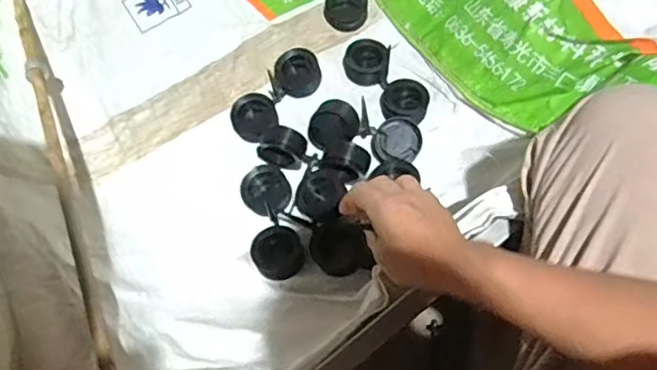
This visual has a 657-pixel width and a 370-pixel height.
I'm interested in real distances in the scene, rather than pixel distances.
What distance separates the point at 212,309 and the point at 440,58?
42.8 centimetres

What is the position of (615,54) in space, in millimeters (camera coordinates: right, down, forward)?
(315, -143, 636)

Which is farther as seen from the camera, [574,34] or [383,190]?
[574,34]

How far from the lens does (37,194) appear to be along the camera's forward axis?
26.92 inches

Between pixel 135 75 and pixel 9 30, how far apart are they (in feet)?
0.675

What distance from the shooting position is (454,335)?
74.9 centimetres

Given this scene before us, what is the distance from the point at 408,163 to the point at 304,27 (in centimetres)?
27.0

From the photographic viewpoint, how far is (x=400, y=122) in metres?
0.725

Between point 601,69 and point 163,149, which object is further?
point 163,149

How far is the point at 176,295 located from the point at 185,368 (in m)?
0.129

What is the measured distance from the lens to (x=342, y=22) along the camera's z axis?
0.838 meters

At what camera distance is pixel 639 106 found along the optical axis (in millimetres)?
426

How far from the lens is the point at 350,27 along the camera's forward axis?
2.758 ft

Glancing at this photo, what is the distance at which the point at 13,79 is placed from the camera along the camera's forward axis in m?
0.814

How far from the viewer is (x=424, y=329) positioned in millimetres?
759

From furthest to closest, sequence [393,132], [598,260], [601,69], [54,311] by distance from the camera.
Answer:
1. [393,132]
2. [601,69]
3. [54,311]
4. [598,260]

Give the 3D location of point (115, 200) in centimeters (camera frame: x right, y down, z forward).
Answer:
(-26.4, 2.0, 74.8)

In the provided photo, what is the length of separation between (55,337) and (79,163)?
28.7 cm

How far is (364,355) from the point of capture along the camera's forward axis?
0.534m

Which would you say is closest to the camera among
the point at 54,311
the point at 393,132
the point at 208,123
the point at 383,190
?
the point at 383,190

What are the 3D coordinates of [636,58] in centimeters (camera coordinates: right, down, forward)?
(33.0, -13.5, 62.1)

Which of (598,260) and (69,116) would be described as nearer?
(598,260)

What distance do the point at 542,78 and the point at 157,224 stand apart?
0.498 metres
